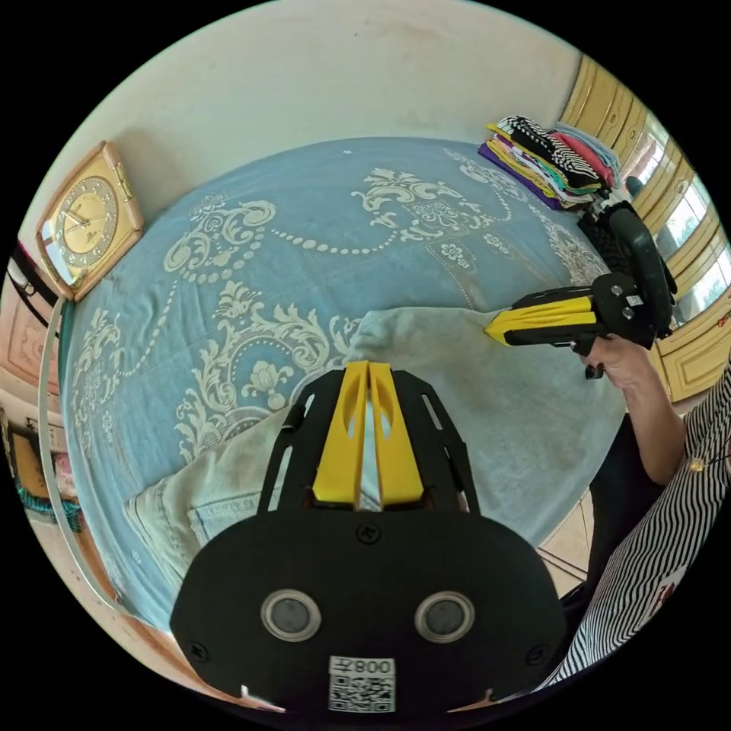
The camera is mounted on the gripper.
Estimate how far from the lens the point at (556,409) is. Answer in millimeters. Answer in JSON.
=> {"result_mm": 187}
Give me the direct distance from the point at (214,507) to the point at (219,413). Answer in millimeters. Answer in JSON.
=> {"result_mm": 95}
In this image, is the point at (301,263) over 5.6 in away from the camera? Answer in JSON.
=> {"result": true}
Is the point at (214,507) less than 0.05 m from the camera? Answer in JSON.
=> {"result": false}
